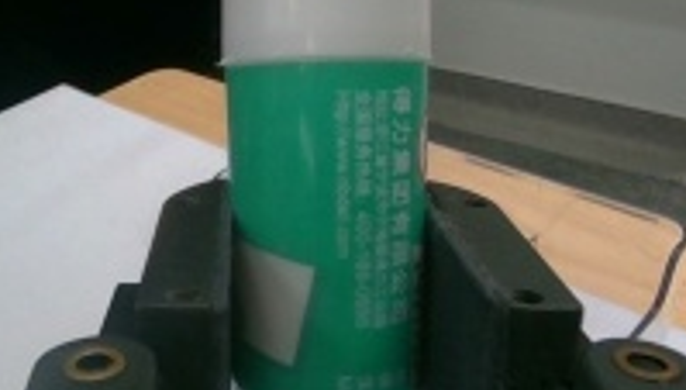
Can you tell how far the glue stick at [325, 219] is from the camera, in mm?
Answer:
About 88mm from the camera.
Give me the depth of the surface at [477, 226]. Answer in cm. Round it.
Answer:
Around 9cm.
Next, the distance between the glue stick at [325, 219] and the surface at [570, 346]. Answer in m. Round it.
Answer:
Around 0.03m.
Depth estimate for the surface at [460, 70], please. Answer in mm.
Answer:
Its depth is about 1939mm.
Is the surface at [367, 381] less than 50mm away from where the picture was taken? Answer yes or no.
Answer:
no
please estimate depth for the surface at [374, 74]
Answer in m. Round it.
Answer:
Roughly 0.09m from the viewpoint.
